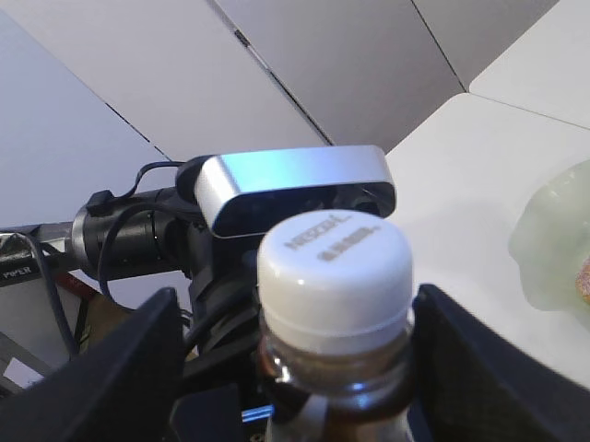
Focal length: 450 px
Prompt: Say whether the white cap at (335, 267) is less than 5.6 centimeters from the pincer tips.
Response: yes

